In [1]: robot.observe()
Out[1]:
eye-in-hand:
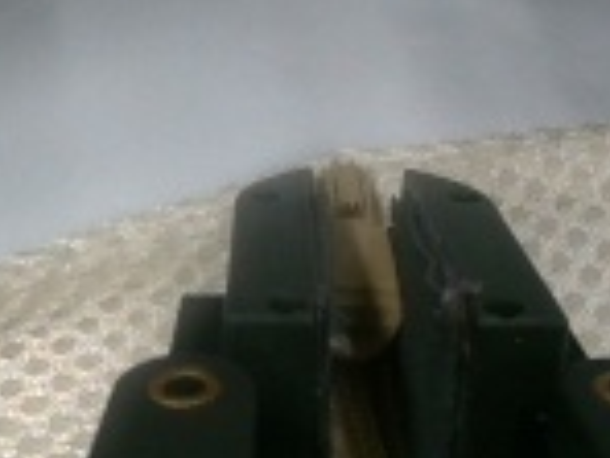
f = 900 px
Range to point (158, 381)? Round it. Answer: It's roughly 0.07 m from the lens.
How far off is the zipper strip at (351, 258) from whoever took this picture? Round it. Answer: Approximately 0.10 m.
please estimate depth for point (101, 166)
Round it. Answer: Its depth is about 0.13 m.
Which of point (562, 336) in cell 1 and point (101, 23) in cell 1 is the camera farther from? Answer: Point (101, 23) in cell 1.
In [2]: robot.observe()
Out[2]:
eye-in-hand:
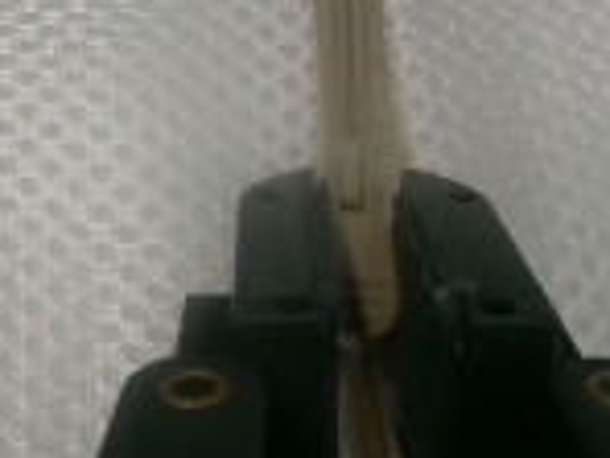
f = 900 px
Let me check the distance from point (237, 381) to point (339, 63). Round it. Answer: About 0.06 m apart.
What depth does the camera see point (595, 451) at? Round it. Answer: 0.06 m or so.
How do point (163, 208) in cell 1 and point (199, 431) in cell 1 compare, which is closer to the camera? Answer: That would be point (199, 431) in cell 1.
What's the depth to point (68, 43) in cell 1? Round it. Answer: Point (68, 43) in cell 1 sits about 0.14 m away.
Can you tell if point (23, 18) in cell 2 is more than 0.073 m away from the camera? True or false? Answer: True.
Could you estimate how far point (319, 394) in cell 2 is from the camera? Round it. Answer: 0.07 m, roughly.
